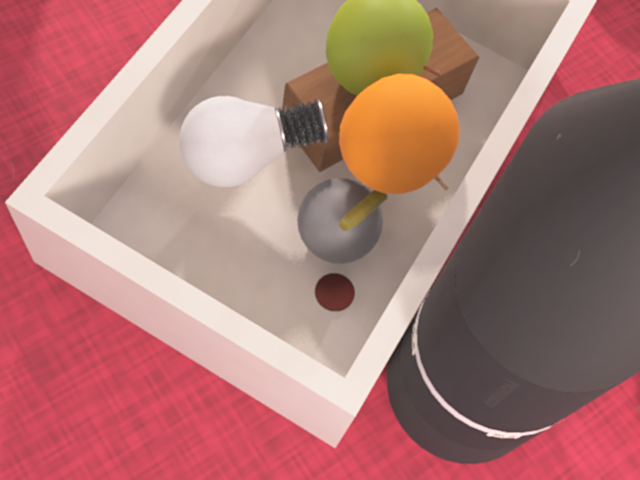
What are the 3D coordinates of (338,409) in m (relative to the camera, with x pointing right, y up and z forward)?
(0.009, -0.080, 0.407)

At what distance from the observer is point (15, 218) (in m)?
0.441

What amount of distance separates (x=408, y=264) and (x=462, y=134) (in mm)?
101

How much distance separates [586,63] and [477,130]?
0.103m

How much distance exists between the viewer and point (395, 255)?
0.518m

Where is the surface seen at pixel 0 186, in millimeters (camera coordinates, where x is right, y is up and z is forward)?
(-188, 32, 512)

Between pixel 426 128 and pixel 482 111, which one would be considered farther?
pixel 482 111

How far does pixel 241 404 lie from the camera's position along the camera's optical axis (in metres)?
0.474

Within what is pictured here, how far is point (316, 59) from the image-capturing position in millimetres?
571

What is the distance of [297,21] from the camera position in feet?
1.909

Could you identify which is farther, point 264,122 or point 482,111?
point 482,111

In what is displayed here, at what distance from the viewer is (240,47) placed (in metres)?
0.568

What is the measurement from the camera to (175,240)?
1.663 feet

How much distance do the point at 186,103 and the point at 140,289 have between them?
0.162m

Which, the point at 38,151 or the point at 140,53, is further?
the point at 38,151

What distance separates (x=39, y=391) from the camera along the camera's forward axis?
0.465 meters

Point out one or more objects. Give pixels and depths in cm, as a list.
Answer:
- coin (334, 292): 50.2 cm
- ball (328, 217): 47.3 cm

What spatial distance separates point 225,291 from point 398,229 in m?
0.111
